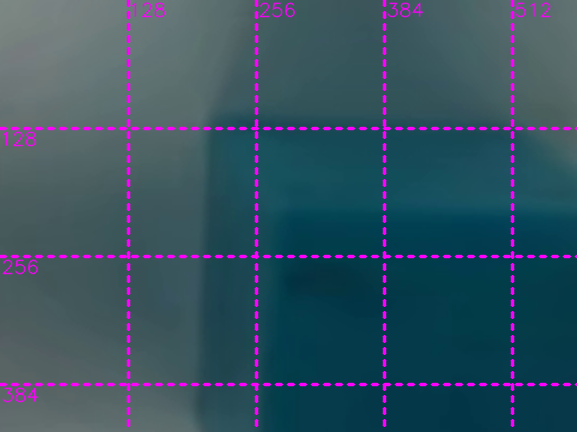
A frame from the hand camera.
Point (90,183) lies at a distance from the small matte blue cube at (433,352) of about 5 cm.
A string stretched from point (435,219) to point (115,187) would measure 5 cm.
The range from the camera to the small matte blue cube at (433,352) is 13 cm.
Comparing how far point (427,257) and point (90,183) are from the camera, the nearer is point (427,257).
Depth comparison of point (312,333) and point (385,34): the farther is point (385,34).
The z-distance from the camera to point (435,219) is 12 cm.
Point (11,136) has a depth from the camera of 15 cm.
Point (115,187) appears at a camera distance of 16 cm.
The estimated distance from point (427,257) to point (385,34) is 5 cm.
